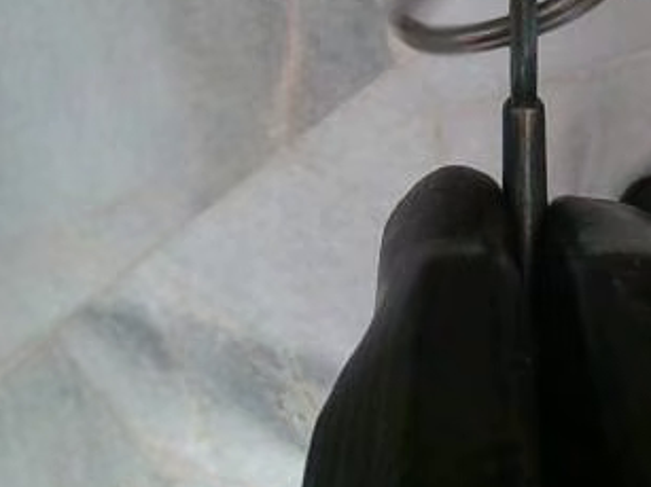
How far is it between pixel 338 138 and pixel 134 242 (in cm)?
18.5

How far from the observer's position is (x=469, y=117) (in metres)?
0.616

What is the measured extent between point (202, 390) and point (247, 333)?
6.0 cm

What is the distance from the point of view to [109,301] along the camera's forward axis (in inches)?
28.48

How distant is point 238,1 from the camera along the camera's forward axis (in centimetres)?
65.6

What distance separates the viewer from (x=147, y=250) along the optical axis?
707mm

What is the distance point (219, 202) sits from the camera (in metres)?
0.683

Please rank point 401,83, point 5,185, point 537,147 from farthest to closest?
1. point 5,185
2. point 401,83
3. point 537,147

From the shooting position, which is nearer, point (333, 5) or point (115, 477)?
point (333, 5)

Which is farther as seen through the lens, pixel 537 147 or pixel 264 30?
pixel 264 30

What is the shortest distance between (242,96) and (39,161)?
0.180 m

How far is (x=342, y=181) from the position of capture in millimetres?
652

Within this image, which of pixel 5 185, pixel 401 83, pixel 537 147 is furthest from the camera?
pixel 5 185

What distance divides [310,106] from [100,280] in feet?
0.729

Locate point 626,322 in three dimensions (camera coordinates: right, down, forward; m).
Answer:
(0.023, 0.006, 0.064)

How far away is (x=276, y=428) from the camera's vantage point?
0.698 meters

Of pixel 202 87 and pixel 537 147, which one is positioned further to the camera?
pixel 202 87

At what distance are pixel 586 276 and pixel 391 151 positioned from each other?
0.572 meters

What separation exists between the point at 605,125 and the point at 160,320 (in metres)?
0.376

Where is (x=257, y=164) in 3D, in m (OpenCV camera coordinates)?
(-0.051, -0.061, 0.670)

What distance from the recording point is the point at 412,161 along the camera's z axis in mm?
633

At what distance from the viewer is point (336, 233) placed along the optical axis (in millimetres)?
659

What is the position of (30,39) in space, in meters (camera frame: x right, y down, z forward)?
(-0.231, -0.163, 0.713)
